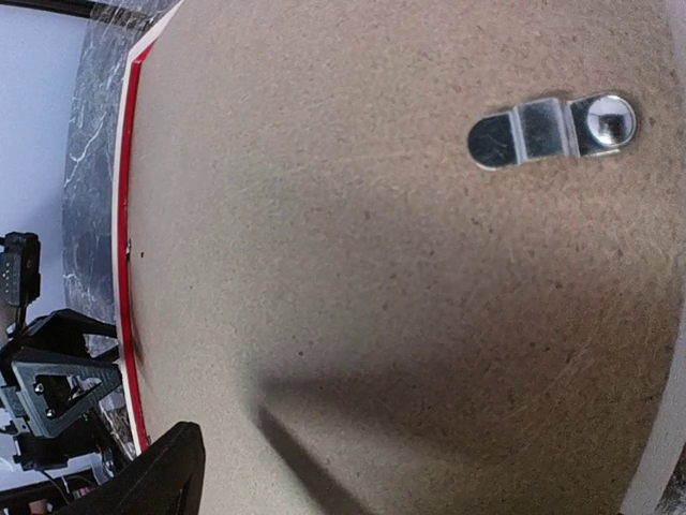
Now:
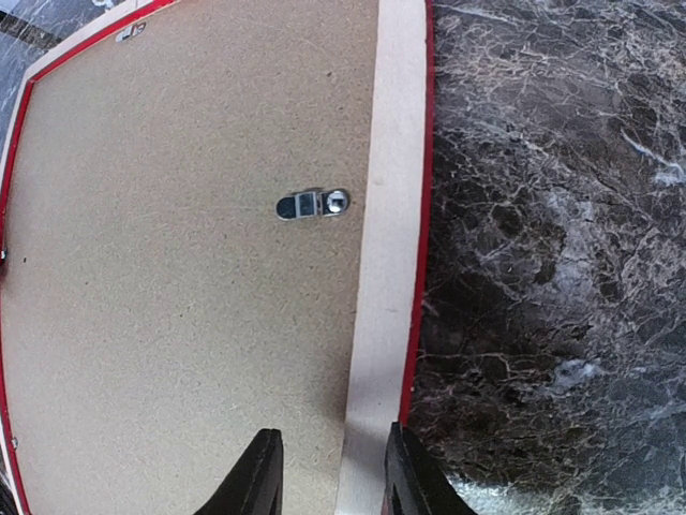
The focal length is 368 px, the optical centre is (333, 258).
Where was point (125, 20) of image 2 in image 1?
out of view
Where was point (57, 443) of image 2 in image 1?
hidden
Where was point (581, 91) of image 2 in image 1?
out of view
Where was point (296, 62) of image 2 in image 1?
out of view
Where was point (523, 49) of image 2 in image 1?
out of view
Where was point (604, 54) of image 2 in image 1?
out of view
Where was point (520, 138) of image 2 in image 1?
out of view
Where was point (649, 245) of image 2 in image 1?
out of view
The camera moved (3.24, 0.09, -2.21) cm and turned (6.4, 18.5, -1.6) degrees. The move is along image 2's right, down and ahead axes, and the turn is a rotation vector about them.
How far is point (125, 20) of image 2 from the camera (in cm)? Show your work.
In image 1: out of view, so can't triangulate
Estimated depth ~ 17.5 cm
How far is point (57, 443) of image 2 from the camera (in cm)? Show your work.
In image 1: hidden, so can't triangulate
Estimated depth ~ 17.8 cm
